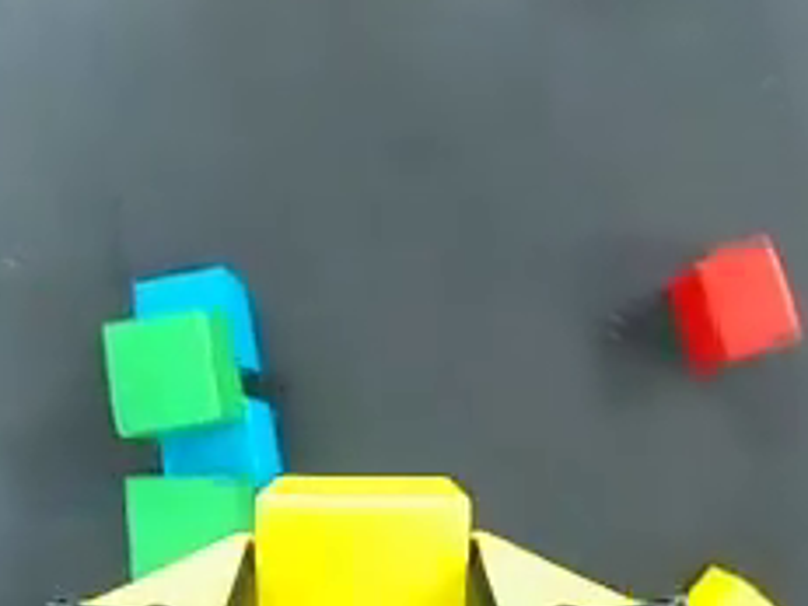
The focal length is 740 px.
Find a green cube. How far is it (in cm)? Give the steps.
Pixel: (173, 369)
Opposite edges: (165, 318), (181, 429)
Apparent size = √((181 - 165)² + (429 - 318)²) = 112 px
Real size ≈ 3.0 cm
Depth = focal length × real size / apparent size = 740 × 3.0 / 112 = 19.8 cm
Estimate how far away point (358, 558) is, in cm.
9.7
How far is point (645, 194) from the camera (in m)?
0.248
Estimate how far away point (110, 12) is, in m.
0.289
